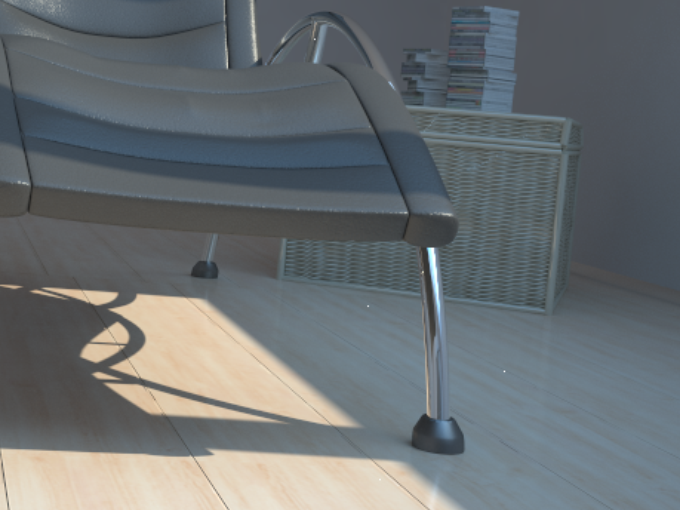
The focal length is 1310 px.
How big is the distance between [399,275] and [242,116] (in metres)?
1.73

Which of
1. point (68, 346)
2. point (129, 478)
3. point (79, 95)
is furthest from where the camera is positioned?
point (68, 346)

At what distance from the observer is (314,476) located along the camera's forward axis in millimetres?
1697

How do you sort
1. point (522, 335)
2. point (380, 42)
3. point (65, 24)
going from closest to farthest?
1. point (65, 24)
2. point (522, 335)
3. point (380, 42)

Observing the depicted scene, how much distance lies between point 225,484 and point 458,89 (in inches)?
89.4

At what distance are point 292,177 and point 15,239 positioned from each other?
2.44 meters

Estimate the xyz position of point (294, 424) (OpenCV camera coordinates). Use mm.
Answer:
(-69, 249, 1964)

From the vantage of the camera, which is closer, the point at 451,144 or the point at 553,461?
the point at 553,461

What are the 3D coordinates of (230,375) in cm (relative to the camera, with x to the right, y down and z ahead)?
(-19, 21, 227)

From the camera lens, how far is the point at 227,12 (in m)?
2.94

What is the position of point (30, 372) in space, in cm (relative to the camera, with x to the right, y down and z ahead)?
(-50, 19, 211)

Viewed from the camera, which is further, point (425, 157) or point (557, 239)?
point (557, 239)

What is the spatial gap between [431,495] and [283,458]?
21cm

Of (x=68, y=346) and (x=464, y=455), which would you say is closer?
(x=464, y=455)

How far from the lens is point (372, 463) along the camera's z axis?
5.89 ft

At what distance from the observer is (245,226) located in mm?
1641

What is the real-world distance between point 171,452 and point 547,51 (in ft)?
11.6

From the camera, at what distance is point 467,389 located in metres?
2.39

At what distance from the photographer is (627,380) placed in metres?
2.66

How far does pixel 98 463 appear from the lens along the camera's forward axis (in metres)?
1.64

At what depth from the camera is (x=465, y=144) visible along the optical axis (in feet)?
11.5

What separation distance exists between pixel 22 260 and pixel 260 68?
5.31 feet

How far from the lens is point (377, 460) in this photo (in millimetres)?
1816
